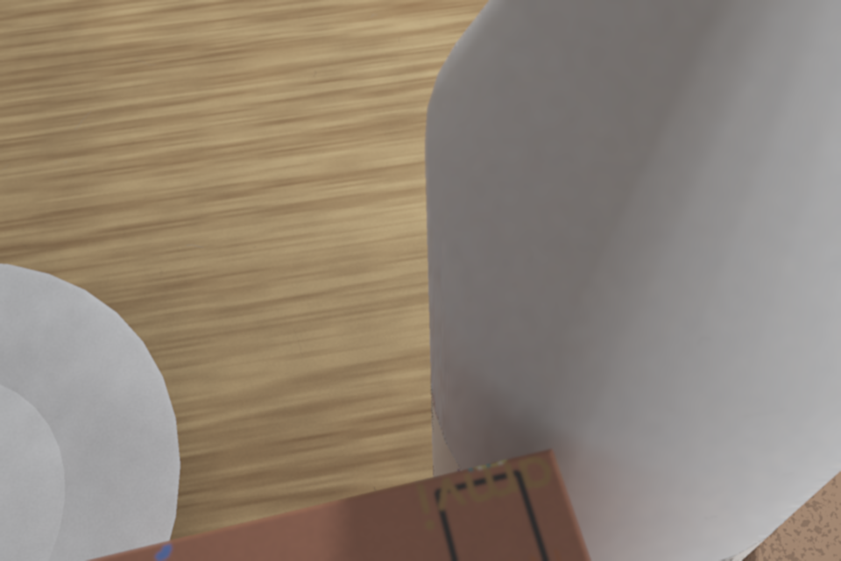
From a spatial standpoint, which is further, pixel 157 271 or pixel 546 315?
pixel 157 271

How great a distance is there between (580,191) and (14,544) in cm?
30.6

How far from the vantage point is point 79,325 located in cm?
36.1

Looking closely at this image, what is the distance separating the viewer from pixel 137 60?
476mm

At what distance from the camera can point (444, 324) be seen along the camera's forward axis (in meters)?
0.140

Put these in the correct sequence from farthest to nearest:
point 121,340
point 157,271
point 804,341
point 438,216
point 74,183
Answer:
1. point 74,183
2. point 157,271
3. point 121,340
4. point 438,216
5. point 804,341

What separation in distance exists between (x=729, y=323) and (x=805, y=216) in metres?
0.015

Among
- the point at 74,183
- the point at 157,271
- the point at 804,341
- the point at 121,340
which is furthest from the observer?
the point at 74,183

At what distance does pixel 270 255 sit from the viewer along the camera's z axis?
1.308 ft

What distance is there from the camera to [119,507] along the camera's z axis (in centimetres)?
31.9

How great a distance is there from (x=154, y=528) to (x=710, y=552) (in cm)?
22.1

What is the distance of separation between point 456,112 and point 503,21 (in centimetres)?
1.4

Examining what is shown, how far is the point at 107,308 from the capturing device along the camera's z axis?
0.362 meters

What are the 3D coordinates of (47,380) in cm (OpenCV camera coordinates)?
(-15.9, 4.3, 35.5)

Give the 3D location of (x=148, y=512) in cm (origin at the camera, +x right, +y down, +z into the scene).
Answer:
(-10.3, 8.8, 31.4)

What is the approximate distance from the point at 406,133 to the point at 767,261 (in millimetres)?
360

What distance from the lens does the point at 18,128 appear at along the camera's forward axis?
0.448m

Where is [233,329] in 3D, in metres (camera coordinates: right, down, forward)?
(-0.085, 0.022, 0.377)

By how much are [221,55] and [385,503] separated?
40.9 centimetres

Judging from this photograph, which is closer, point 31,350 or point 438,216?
point 438,216

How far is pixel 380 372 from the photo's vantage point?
363 millimetres

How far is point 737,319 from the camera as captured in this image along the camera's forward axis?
95 mm
